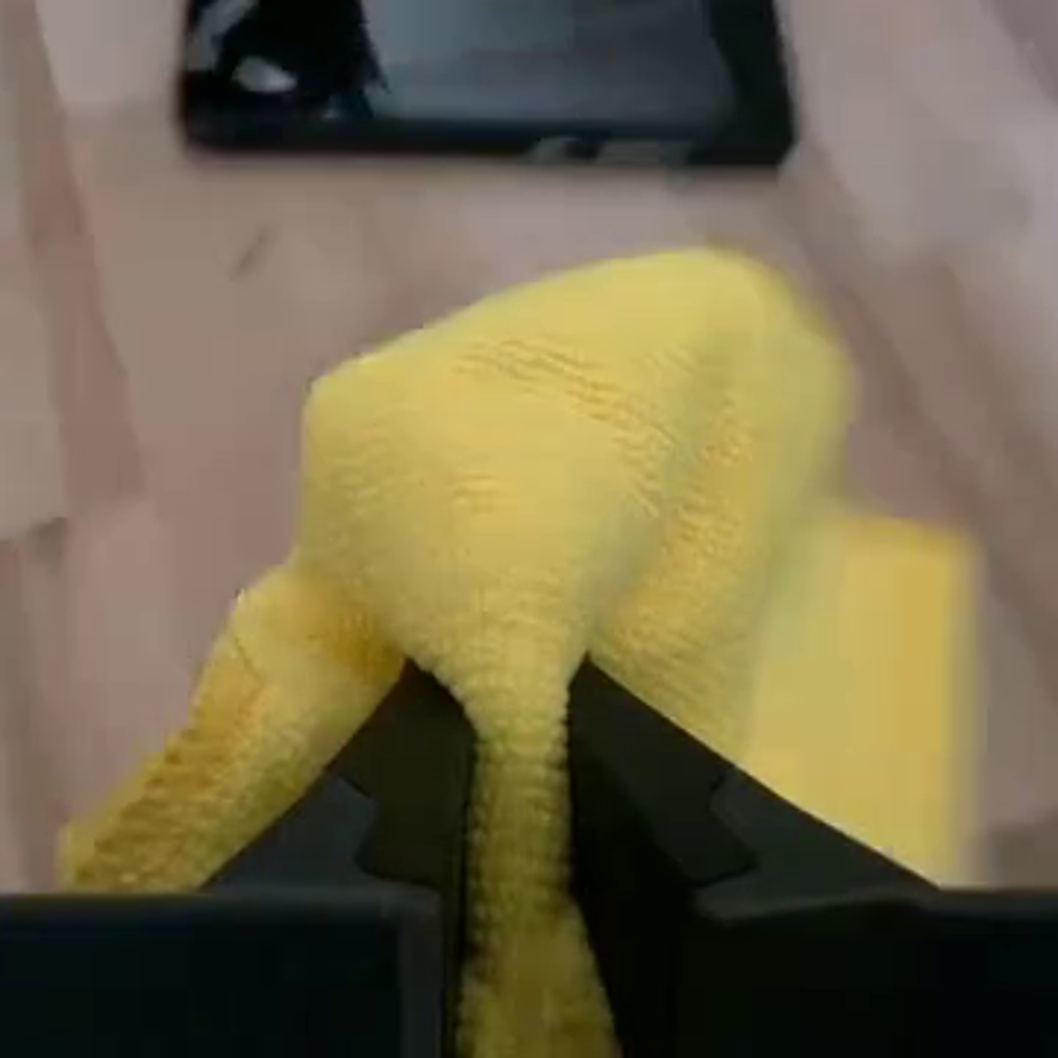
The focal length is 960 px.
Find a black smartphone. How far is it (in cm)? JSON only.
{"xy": [530, 77], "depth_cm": 23.6}
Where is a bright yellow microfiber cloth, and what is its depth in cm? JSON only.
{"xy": [571, 501], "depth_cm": 8.9}
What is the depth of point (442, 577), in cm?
8.4
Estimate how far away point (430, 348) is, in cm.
9.5
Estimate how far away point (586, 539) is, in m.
0.09
